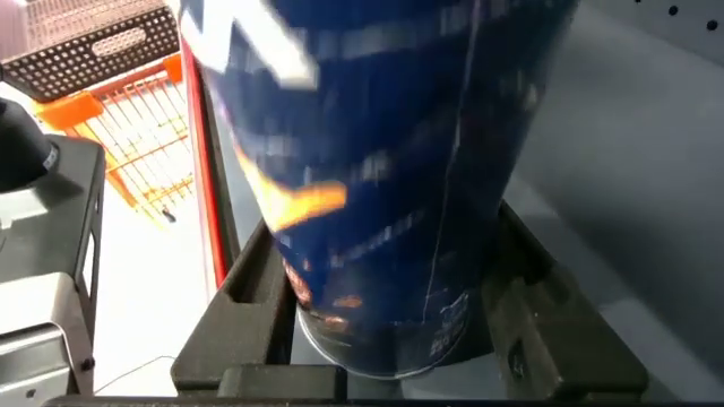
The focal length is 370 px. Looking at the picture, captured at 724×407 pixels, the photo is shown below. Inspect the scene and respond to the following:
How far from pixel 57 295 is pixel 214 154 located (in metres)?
0.23

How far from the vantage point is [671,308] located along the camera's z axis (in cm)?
13.8

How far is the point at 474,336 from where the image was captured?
14.0 centimetres

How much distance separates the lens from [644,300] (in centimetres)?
14.2

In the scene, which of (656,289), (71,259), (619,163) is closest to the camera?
(656,289)

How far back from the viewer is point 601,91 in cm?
22.1

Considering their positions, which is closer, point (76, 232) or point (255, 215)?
point (255, 215)

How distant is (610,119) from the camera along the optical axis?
0.20 meters

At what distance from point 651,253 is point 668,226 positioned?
1.8 cm

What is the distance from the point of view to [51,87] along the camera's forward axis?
55.1 cm

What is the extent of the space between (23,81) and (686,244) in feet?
2.48

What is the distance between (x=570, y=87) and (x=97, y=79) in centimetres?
65.2

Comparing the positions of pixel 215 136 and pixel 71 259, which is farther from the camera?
pixel 71 259

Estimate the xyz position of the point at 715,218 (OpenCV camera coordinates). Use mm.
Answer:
(154, 7, 158)

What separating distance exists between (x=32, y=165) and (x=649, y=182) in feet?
1.78

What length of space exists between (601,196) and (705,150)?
0.201 ft

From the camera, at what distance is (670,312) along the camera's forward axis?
137 millimetres

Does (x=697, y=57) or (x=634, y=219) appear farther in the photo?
(x=697, y=57)

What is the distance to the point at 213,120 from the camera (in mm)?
243

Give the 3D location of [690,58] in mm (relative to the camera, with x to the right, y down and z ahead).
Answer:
(204, -90, 227)

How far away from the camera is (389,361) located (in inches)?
4.45

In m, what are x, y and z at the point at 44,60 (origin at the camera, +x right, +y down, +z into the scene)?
(-0.456, -0.206, 0.530)

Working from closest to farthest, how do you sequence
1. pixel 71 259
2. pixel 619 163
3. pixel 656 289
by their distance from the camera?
pixel 656 289 → pixel 619 163 → pixel 71 259
